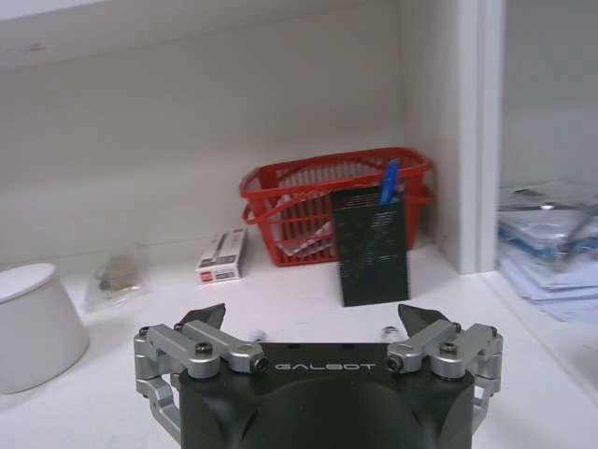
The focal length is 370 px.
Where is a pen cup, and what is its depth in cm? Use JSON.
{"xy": [373, 245], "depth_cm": 36.5}
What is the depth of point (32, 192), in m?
0.656
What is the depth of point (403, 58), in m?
0.535
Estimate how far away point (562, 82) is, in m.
0.554
